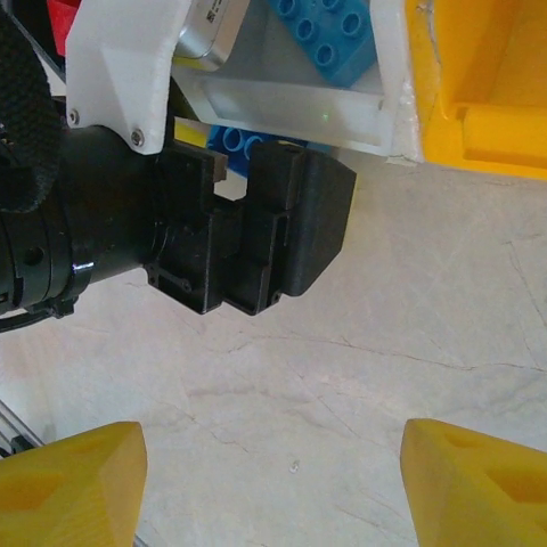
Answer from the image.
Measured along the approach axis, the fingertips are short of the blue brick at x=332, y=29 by 15 cm.
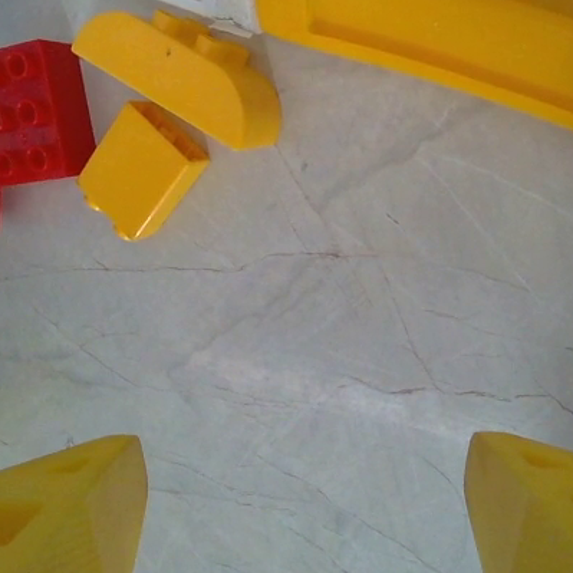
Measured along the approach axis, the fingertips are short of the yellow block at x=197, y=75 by 10 cm.
